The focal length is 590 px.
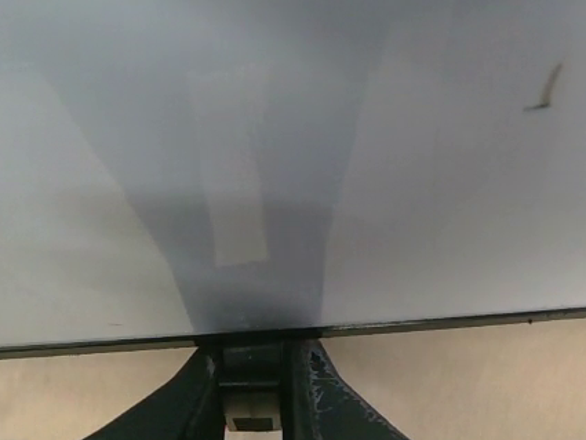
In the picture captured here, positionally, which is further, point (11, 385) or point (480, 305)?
point (11, 385)

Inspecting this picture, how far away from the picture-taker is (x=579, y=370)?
0.164m

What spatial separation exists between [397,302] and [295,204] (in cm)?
4.1

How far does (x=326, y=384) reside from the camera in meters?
0.108

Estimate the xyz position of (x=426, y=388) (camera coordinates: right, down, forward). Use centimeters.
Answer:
(3.6, 4.6, 15.9)

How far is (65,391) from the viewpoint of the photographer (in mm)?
148

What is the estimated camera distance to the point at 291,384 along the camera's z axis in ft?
0.380

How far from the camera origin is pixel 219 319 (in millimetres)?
113

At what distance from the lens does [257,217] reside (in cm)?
8.1

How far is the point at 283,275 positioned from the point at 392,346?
0.229 ft

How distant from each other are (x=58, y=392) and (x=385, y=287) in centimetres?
9.2

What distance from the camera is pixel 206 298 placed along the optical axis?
104 millimetres

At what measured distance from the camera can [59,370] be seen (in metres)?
0.147

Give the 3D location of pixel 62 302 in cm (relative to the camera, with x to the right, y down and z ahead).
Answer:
(-3.9, 1.4, 10.1)

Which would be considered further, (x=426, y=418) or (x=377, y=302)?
(x=426, y=418)

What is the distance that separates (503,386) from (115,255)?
0.120m

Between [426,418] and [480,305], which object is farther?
[426,418]

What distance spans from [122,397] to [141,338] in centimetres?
3.9

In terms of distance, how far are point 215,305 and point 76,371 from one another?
0.201 feet

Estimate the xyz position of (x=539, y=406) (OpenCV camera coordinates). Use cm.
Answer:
(7.0, 5.3, 16.4)

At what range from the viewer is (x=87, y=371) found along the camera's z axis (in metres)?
0.148
